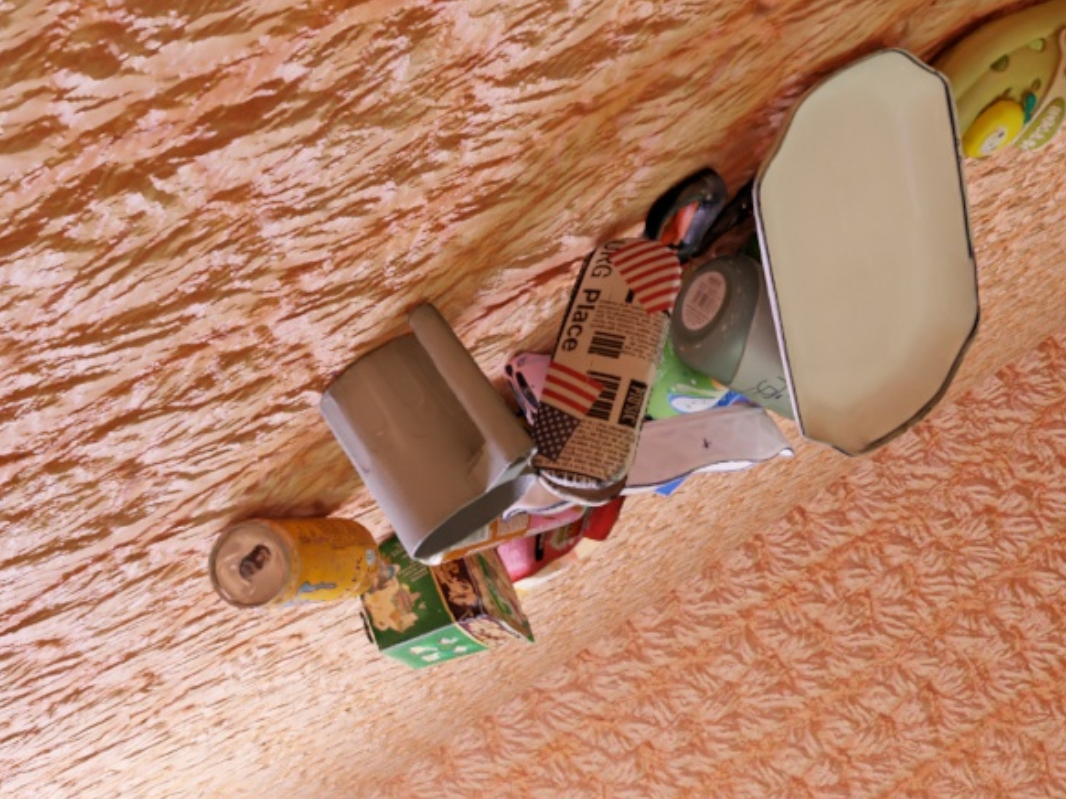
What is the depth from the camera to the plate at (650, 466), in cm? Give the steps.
Opposite edges: (515, 504), (782, 431)
True size across the line of sight ≈ 19.3 cm
Size in pixels = √((782 - 515)² + (504 - 431)²) = 277 px
Focal length ≈ 1680 px
Depth = focal length · true size / size in pixels = 1680 · 19.3 / 277 = 117.1 cm
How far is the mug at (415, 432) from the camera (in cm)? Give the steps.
Opposite edges: (364, 354), (489, 523)
True size across the line of sight ≈ 11.6 cm
Size in pixels = √((489 - 364)² + (523 - 354)²) = 210 px
Depth = focal length · true size / size in pixels = 1680 · 11.6 / 210 = 92.8 cm
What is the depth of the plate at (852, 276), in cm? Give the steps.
Opposite edges: (841, 68), (893, 436)
True size across the line of sight ≈ 23.2 cm
Size in pixels = √((893 - 841)² + (436 - 68)²) = 372 px
Depth = focal length · true size / size in pixels = 1680 · 23.2 / 372 = 104.8 cm
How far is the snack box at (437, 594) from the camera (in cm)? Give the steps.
Opposite edges: (364, 624), (530, 625)
True size across the line of sight ≈ 13.5 cm
Size in pixels = √((530 - 364)² + (625 - 624)²) = 166 px
Depth = focal length · true size / size in pixels = 1680 · 13.5 / 166 = 136.6 cm
